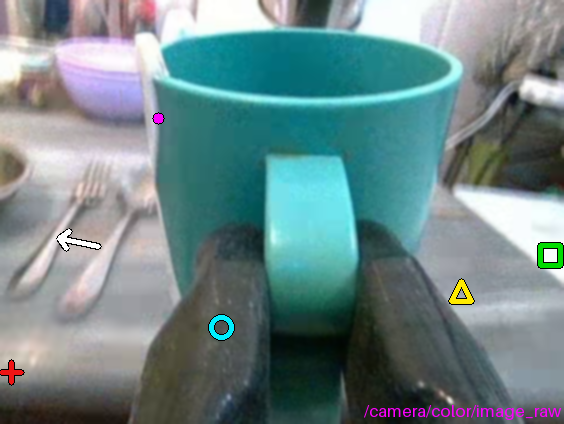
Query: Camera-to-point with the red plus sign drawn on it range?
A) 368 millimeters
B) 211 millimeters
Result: B
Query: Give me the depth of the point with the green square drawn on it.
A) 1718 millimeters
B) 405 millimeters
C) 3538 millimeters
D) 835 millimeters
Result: B
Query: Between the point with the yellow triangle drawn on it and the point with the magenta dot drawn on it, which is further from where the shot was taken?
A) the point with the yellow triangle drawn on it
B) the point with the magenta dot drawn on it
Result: A
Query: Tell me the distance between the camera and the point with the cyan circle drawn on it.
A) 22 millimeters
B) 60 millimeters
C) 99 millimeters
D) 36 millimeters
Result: B
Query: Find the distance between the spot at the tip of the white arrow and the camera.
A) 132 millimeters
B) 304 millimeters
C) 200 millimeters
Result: B
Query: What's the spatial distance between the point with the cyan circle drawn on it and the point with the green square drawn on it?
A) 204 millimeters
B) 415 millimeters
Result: B
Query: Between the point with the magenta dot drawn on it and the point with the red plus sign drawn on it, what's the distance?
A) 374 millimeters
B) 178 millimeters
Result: B
